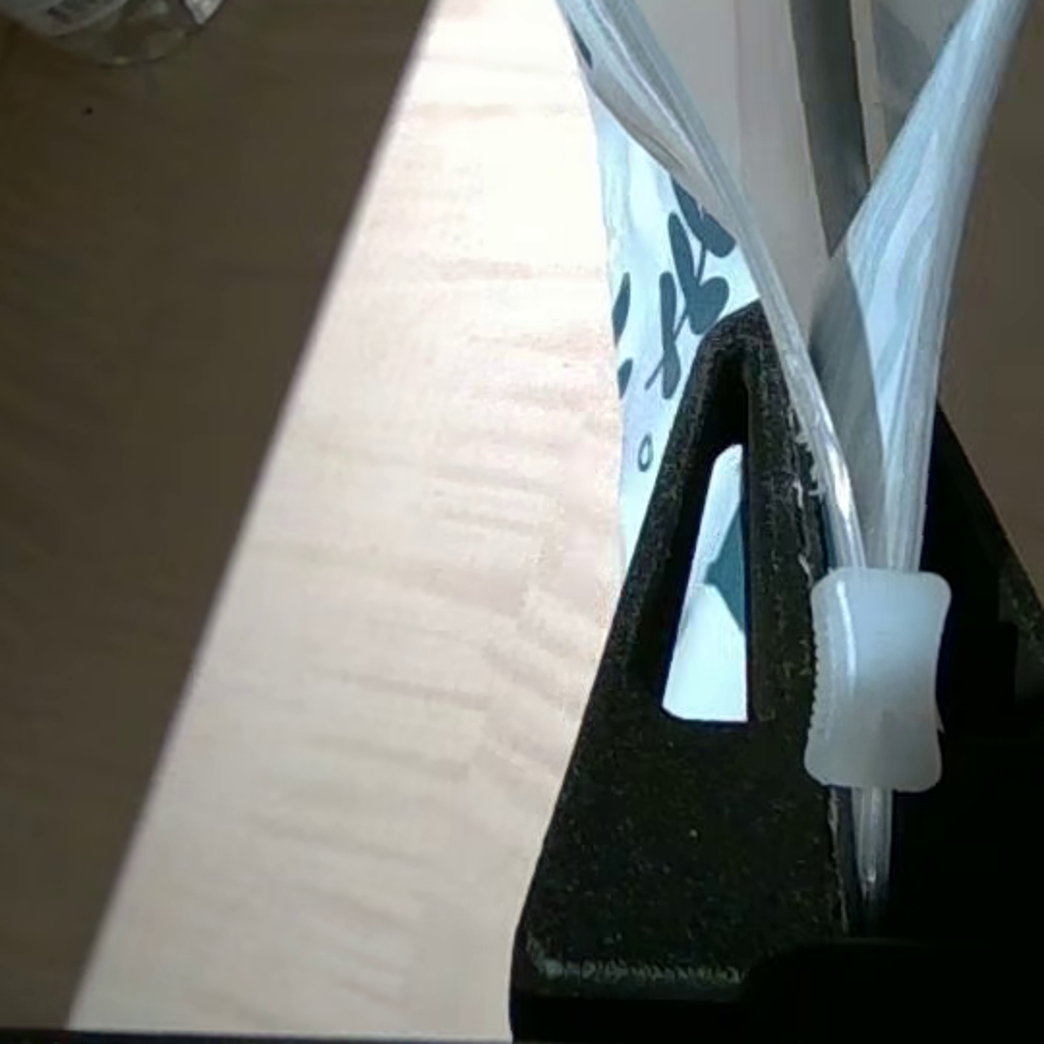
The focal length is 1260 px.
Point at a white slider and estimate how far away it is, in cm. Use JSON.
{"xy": [874, 677], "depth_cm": 7.6}
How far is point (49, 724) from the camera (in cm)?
29.7
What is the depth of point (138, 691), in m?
0.289
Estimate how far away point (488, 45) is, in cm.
29.9
